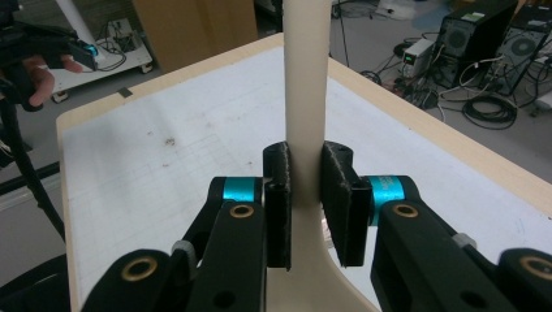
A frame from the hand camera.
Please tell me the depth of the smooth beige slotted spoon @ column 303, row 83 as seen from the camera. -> From the viewpoint of this photo, the smooth beige slotted spoon @ column 303, row 83 is 0.093 m away.
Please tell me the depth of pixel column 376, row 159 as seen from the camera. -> From the viewpoint of this photo, pixel column 376, row 159 is 0.412 m away.
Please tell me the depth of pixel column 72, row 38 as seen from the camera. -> From the viewpoint of this photo, pixel column 72, row 38 is 0.367 m away.
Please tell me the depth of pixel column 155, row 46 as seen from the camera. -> From the viewpoint of this photo, pixel column 155, row 46 is 1.816 m away.
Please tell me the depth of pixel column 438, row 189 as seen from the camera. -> From the viewpoint of this photo, pixel column 438, row 189 is 0.369 m away.
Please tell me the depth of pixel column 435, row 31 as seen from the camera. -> From the viewpoint of this photo, pixel column 435, row 31 is 2.034 m away.
